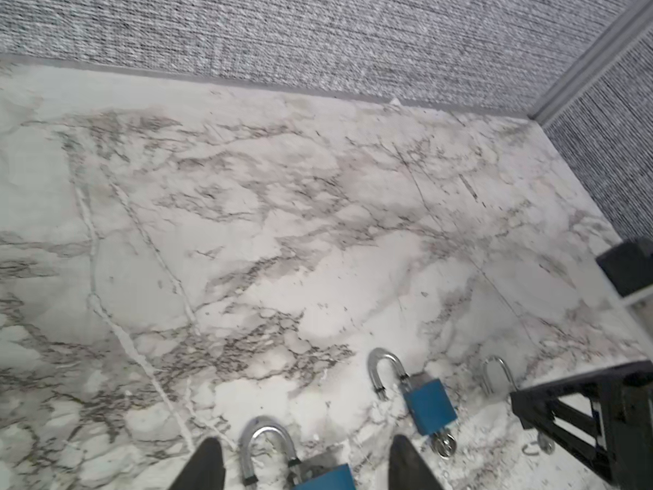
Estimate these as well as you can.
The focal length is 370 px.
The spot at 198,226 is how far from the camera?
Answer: 12.9 inches
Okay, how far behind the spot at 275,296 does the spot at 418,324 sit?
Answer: 1.9 inches
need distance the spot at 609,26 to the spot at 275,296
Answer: 28.9 inches
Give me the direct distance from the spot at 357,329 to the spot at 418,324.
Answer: 2.8 inches
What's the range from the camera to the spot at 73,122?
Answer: 12.8 inches
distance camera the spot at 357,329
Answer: 13.4 inches
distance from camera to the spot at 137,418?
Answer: 9.3 inches
